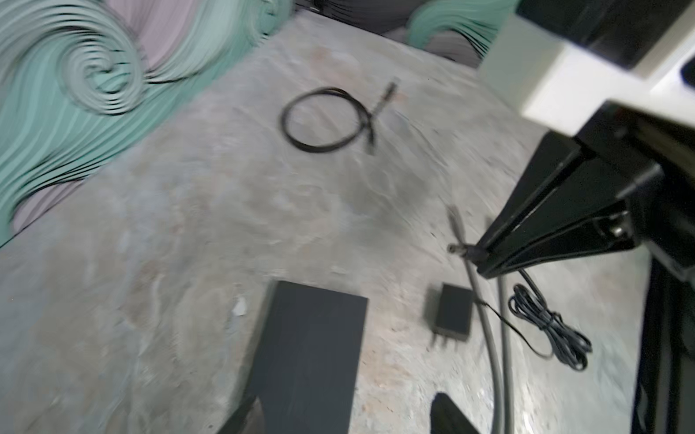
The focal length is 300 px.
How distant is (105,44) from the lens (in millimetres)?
425

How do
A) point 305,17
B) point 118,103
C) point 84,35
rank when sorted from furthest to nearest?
point 305,17
point 118,103
point 84,35

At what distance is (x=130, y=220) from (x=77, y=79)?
0.194 meters

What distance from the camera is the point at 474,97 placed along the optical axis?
53.2cm

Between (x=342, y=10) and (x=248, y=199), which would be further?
(x=342, y=10)

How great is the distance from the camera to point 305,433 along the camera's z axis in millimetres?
253

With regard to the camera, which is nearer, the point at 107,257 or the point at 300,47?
the point at 107,257

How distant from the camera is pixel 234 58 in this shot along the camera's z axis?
1.991 feet

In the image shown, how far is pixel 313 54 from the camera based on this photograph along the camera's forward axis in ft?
1.958

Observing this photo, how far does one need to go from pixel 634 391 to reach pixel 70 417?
1.850 feet

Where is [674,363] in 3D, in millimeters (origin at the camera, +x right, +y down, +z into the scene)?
(345, 145, 305)

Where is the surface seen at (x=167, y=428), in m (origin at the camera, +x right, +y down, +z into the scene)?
(-0.172, 0.190, 0.273)

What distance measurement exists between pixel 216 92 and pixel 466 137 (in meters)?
0.433

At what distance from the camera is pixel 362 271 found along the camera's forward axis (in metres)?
0.360

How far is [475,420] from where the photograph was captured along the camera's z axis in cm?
27.8

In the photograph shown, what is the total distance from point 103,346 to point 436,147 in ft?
1.606

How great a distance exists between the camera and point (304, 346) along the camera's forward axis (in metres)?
0.290

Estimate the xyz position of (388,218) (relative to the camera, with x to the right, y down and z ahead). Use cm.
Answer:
(5.6, 0.3, 40.0)

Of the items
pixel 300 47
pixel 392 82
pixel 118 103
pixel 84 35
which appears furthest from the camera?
pixel 300 47

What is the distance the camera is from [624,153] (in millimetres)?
126

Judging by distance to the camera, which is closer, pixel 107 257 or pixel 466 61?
pixel 107 257

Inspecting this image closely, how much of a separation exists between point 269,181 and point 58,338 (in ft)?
0.954

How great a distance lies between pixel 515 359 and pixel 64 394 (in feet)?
1.524
